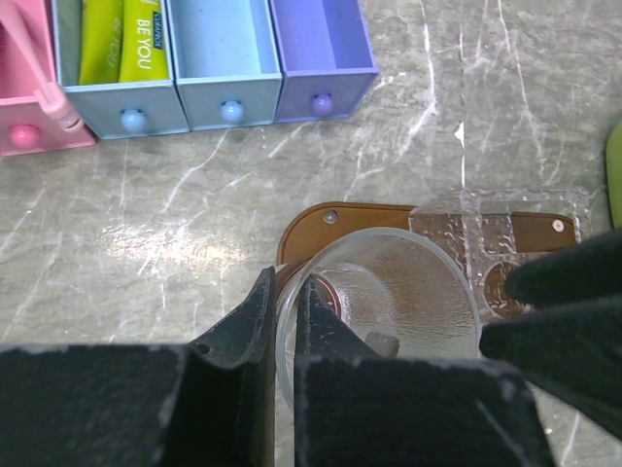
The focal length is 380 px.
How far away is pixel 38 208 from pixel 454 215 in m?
0.319

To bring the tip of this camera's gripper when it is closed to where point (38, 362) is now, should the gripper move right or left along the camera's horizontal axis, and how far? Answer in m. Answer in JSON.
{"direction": "left", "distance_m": 0.018}

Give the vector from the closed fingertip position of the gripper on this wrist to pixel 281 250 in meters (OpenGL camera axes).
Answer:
(-0.017, 0.006, -0.155)

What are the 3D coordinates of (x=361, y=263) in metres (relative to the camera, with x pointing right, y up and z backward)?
(0.023, -0.012, -0.173)

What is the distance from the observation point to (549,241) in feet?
1.152

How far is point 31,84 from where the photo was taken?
0.310 meters

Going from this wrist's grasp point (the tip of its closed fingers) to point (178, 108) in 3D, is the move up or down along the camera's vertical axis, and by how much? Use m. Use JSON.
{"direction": "up", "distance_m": 0.115}

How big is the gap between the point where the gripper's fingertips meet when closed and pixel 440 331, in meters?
0.067

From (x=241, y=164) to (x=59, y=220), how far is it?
6.02 inches

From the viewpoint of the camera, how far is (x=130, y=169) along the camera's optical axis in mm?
319

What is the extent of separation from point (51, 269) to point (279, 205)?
18.8cm

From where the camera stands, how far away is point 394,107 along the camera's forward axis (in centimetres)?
37.7

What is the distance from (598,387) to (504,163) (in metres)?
0.332

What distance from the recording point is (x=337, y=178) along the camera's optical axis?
1.156 ft

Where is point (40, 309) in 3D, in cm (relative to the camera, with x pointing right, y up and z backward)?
(-20.7, -5.7, -28.9)

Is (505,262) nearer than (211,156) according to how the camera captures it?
Yes

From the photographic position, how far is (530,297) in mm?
152

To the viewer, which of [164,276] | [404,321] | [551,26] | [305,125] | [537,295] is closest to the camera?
[537,295]

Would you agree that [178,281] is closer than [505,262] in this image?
No

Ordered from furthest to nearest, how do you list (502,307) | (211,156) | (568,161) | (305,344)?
(568,161), (211,156), (502,307), (305,344)

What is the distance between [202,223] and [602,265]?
0.273 metres

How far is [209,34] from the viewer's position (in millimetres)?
347

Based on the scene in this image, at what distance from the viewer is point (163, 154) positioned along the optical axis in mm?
326

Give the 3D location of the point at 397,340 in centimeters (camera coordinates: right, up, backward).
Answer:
(4.2, -4.9, -17.9)

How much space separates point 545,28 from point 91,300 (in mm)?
544

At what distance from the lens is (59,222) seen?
11.88 inches
